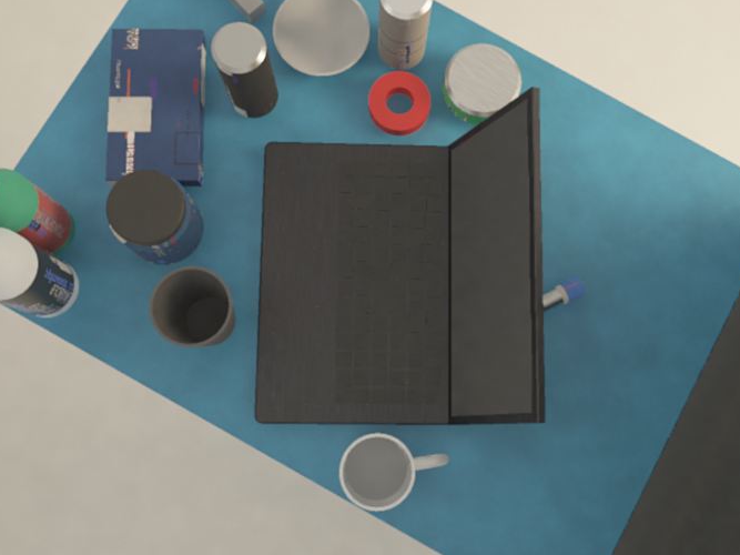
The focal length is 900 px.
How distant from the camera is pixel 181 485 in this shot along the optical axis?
183.5cm

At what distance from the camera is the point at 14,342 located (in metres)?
1.883

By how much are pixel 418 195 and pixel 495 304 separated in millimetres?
183

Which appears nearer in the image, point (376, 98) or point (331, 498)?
point (376, 98)

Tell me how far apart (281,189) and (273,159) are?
3.5 cm

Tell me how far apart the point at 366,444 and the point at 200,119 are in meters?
0.392

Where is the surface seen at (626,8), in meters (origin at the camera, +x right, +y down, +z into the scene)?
(0.581, -0.611, 2.020)

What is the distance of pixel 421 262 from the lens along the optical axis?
3.194 ft

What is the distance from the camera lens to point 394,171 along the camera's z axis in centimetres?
99.0

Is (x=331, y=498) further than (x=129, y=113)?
Yes

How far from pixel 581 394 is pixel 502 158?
0.277 m

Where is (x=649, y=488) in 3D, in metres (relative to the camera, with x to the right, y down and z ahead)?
(0.350, 0.265, 1.113)

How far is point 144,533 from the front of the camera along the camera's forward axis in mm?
1819

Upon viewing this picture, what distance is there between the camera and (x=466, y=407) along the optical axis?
2.965ft

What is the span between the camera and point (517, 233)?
2.719 feet

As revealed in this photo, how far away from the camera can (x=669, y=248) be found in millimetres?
990

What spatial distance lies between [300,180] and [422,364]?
0.787 feet

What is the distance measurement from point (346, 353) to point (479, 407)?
16.1 centimetres

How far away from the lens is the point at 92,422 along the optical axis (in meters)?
1.856

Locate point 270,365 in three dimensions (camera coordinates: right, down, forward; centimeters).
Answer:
(-10.4, 9.2, 95.4)
